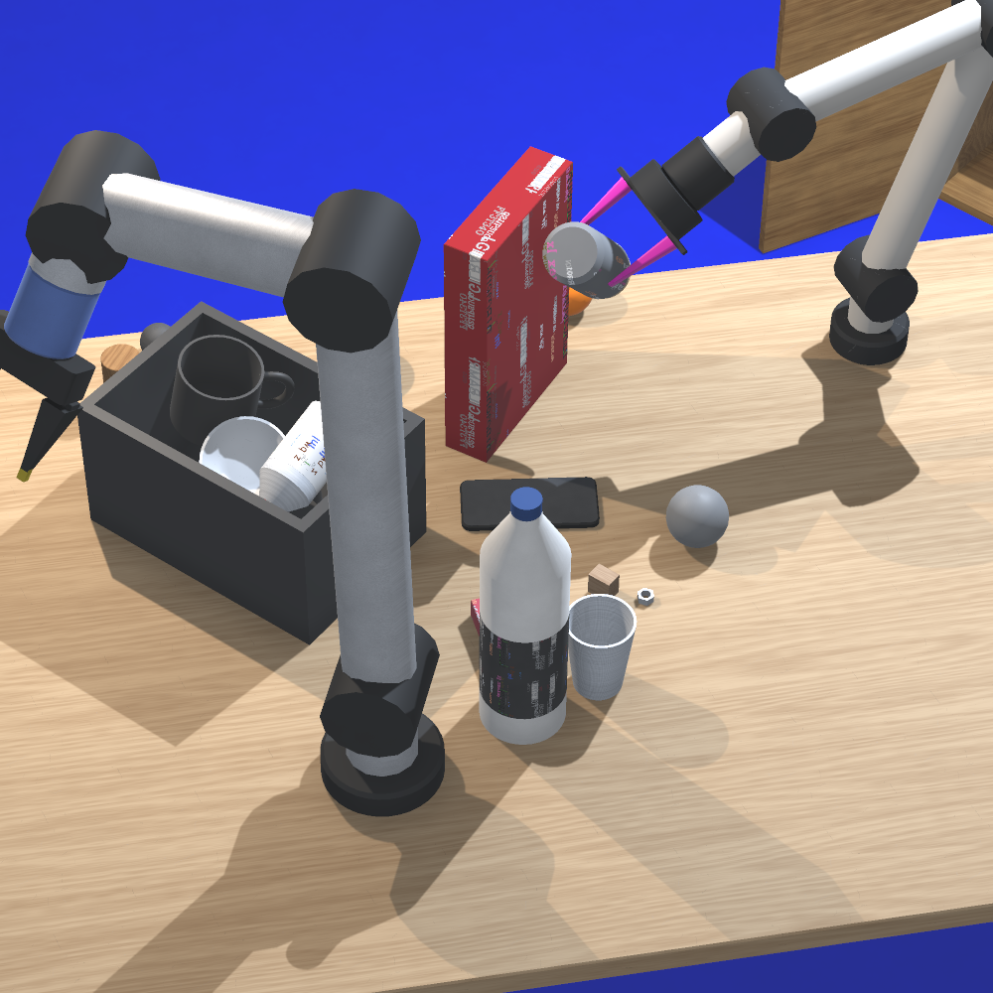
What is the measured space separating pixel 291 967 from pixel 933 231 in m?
2.346

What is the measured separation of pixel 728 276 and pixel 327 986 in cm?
108.2

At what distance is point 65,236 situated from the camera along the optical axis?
2738 millimetres

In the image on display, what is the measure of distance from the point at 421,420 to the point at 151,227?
0.563 m

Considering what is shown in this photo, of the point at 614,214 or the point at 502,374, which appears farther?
the point at 614,214

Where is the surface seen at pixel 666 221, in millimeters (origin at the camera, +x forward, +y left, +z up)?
(3184, -175, 283)

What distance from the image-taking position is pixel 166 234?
2677 mm

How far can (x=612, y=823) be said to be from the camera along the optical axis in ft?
9.953

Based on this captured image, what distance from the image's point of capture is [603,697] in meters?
3.139

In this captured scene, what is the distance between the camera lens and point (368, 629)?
2873 millimetres

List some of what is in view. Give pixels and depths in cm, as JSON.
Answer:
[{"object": "jar", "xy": [585, 260], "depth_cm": 315.7}, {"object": "bottle", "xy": [523, 624], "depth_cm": 297.1}]

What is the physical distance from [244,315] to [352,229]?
221.1cm

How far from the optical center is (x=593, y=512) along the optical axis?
3.314m

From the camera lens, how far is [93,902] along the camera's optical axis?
116.70 inches

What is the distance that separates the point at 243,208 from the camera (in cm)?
264.9

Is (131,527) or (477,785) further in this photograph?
(131,527)

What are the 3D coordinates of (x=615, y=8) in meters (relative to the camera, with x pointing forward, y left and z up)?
(5.303, -0.204, 0.837)

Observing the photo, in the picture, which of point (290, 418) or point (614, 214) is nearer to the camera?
point (290, 418)
